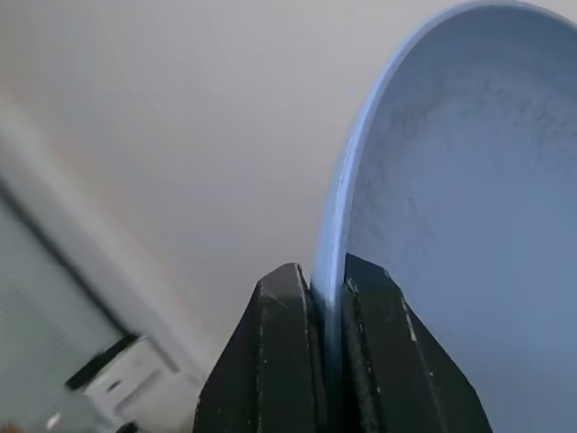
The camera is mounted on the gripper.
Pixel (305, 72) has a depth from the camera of 32.1in.
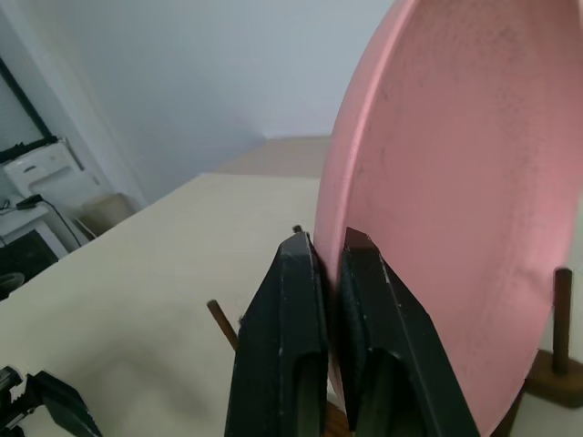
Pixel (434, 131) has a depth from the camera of 4.9in.
